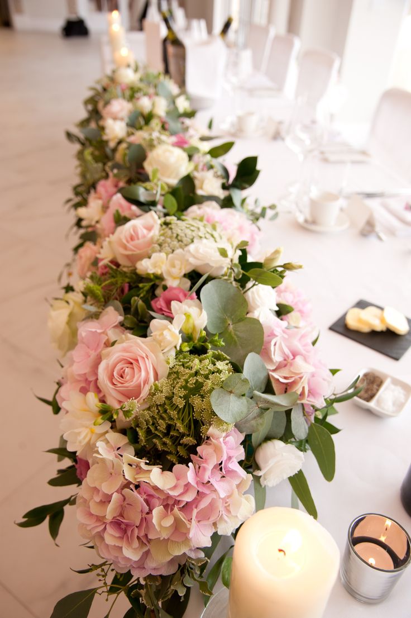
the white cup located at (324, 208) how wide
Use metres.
0.07
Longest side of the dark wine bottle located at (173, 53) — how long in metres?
0.26
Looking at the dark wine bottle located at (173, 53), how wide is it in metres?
0.07
